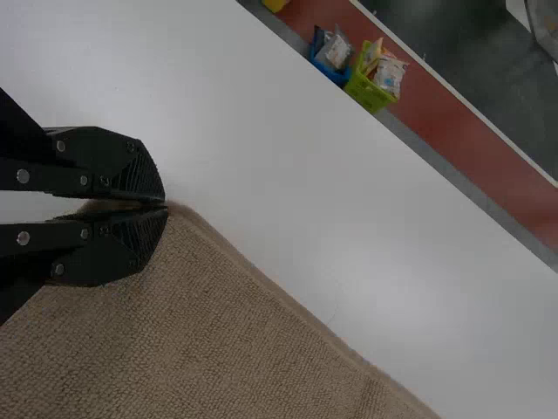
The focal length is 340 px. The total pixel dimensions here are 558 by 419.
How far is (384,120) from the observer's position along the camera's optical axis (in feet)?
6.310

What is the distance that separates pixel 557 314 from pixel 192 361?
1.299 ft

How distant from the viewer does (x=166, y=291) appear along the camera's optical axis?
19.1cm

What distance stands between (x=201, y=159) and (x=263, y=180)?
0.156 feet

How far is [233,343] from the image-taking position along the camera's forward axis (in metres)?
0.196

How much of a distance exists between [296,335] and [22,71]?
231 mm

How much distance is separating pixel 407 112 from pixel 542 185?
1.477 m

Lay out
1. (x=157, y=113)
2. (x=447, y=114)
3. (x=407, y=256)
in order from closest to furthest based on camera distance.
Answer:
(x=157, y=113) < (x=407, y=256) < (x=447, y=114)

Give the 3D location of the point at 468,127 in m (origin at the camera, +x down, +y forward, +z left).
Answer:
(-0.573, 2.487, -1.392)

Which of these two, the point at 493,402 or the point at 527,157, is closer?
the point at 493,402

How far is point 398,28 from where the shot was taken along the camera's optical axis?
267.6 cm

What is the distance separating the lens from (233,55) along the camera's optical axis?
29.9cm

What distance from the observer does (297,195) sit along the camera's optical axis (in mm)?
265

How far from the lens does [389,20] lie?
2.649 metres

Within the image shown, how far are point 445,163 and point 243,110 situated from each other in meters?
2.087

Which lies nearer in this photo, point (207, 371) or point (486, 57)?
point (207, 371)

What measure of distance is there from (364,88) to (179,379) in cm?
174.9

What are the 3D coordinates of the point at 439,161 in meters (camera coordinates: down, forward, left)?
(-0.266, 2.048, -0.970)

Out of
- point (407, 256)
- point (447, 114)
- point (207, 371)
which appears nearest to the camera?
point (207, 371)

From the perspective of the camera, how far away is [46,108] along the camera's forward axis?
200mm

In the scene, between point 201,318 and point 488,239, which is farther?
point 488,239

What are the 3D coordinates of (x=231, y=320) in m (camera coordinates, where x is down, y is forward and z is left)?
(0.067, 0.201, 0.028)

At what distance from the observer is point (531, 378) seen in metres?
0.303
